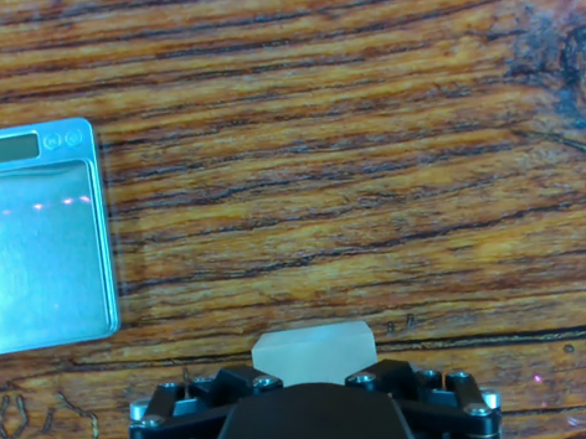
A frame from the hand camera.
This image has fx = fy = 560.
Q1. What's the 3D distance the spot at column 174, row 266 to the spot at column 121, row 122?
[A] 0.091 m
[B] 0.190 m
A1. [A] 0.091 m

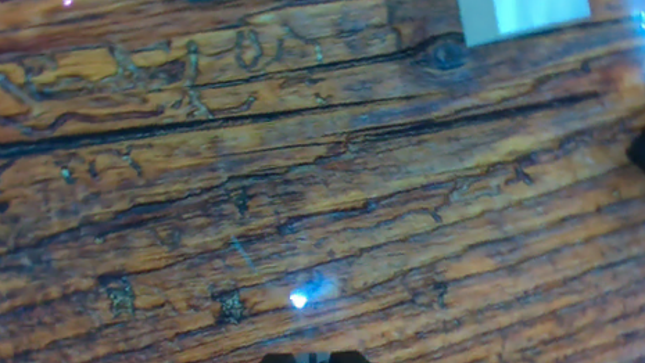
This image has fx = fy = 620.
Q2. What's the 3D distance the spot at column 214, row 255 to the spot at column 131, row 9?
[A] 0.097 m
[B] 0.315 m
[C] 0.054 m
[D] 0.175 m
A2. [D] 0.175 m

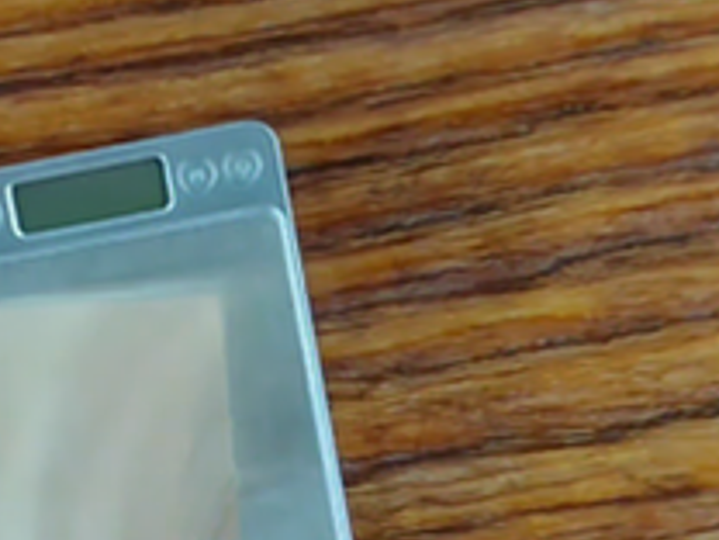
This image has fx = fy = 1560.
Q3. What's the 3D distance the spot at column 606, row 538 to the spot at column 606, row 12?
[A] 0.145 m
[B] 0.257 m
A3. [A] 0.145 m

